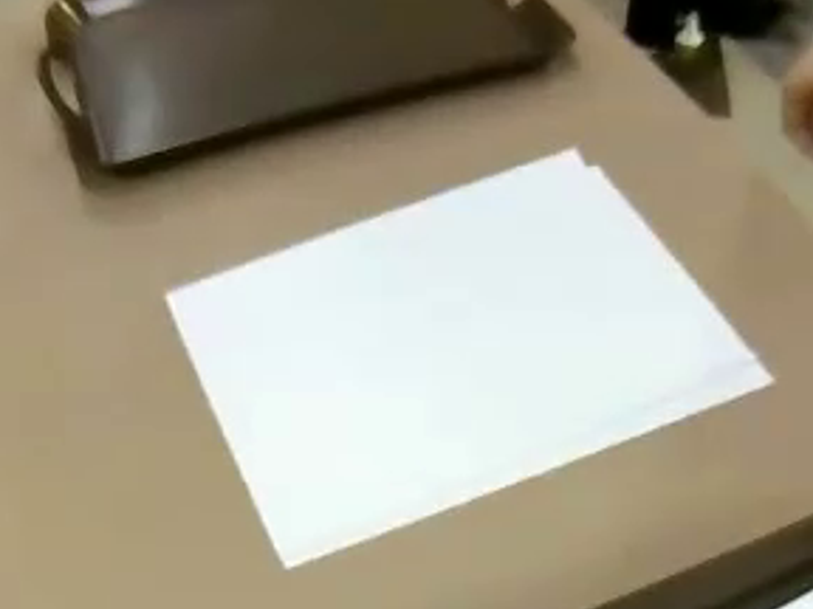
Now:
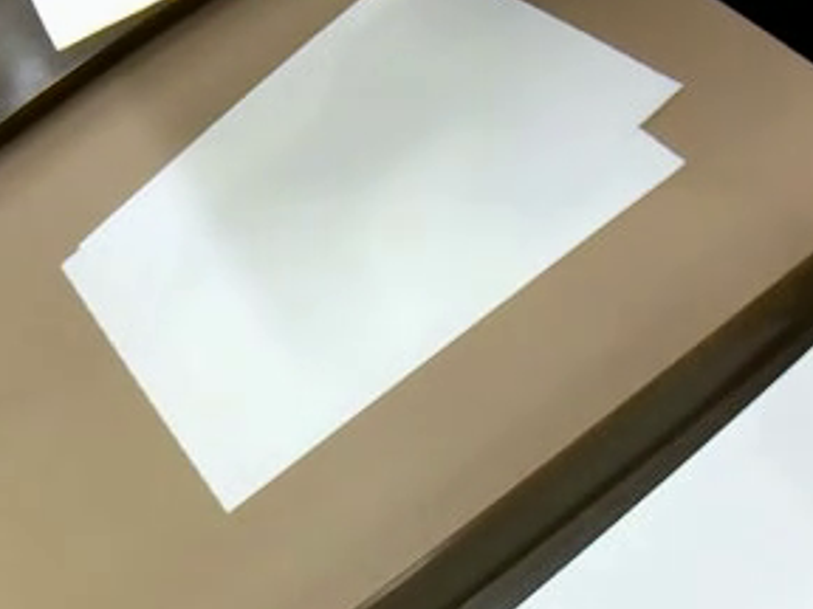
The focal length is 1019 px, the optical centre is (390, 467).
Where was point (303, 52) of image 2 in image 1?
[454, 182]
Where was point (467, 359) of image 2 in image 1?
[540, 499]
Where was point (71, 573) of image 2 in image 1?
[117, 582]
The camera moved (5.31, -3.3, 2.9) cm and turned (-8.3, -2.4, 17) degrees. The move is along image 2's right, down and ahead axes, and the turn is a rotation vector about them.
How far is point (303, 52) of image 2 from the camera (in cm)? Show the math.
Match in image 1: (454, 182)
Lens distortion: too large to triangulate
Depth by eye ≈ 60.4 cm
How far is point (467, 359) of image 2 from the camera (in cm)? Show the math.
Match in image 1: (540, 499)
Lens distortion: small
Corrected for the turn = (540, 499) rotated by (8.3, 2.4, -17) degrees = (566, 300)
Shift in x = 566 − 467 = 99 px
Pixels from centre = 566 − 390 = 176 px
Depth = (focal length × move right − pixels from centre × move ahead) ÷ shift = (1019 × 5.31 − 176 × 2.9) ÷ 99 = (5410.89 − 510.4) ÷ 99 = 4900.49 ÷ 99 = 49.5 cm
